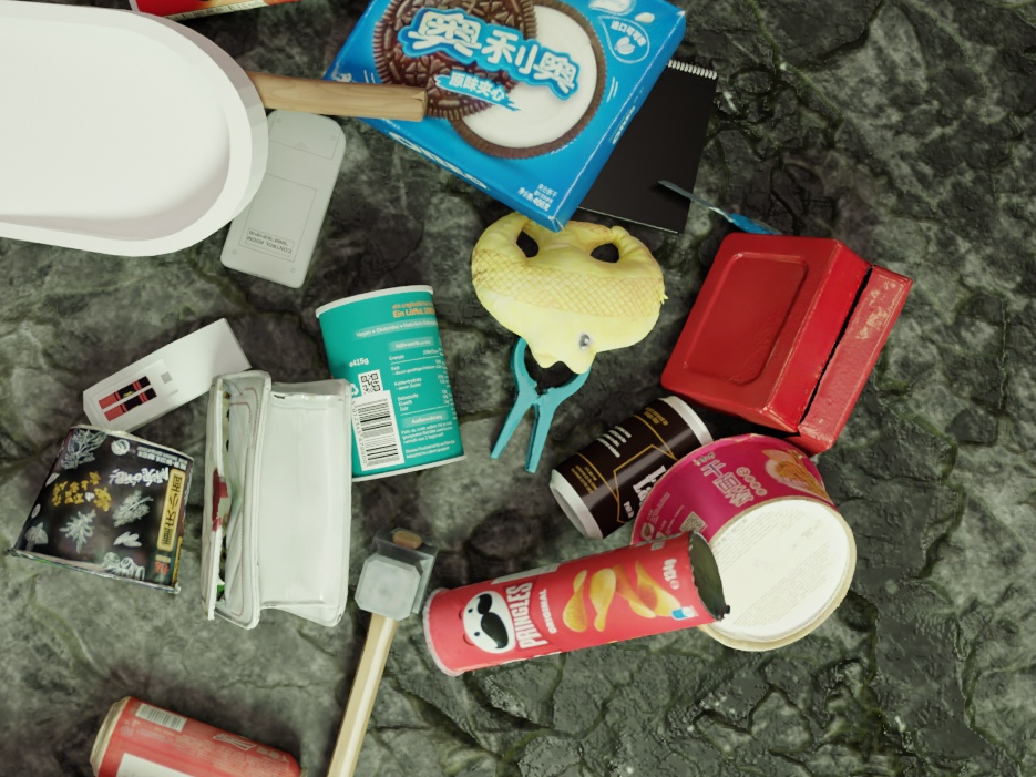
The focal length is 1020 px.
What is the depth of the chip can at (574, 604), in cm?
79.3
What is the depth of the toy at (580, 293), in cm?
86.3
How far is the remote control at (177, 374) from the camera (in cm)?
87.5
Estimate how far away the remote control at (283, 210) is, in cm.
89.0
